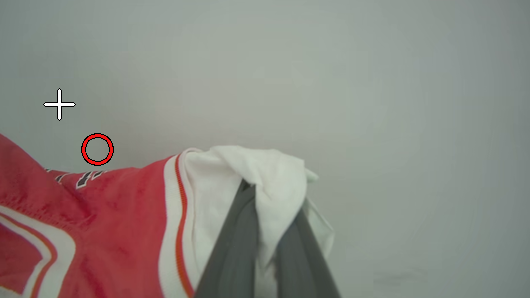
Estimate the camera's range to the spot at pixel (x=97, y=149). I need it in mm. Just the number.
415

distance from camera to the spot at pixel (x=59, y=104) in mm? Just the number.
382

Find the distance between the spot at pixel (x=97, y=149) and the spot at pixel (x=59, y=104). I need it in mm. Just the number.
107

